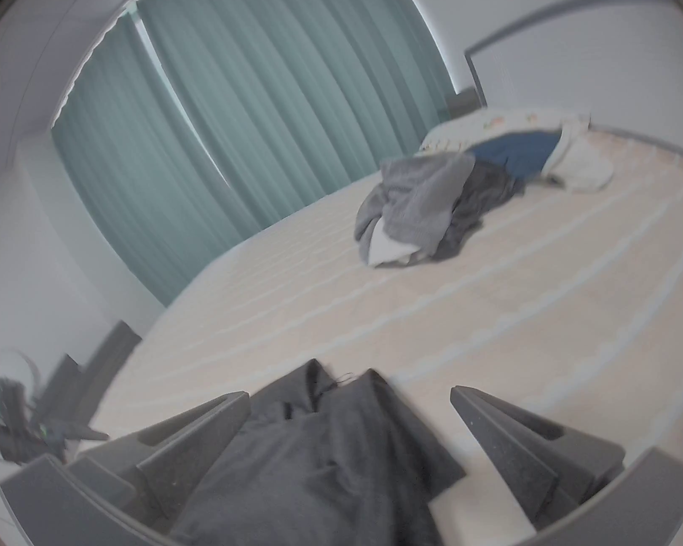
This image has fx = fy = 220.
I want to know how far the point at <405, 202> is from the point at <333, 349>. Give it in inches. Answer: ~8.3 in
The point at <360, 397>: less than 10 in from camera? Answer: yep
Camera distance of the point at <333, 349> (inches)? Answer: ~9.9 in
Which is closest to the camera between the point at <297, 352> and the point at <151, 242>? Answer: the point at <297, 352>
How far into the scene is the point at <412, 235>, counting from the camera (inches)? Answer: ~10.7 in
How long would a straight line from the point at <297, 352> to the point at <412, 235> be (inches)? Answer: ~8.5 in
distance from the point at <360, 397> to the point at <151, 242> (inches)? Answer: ~94.3 in
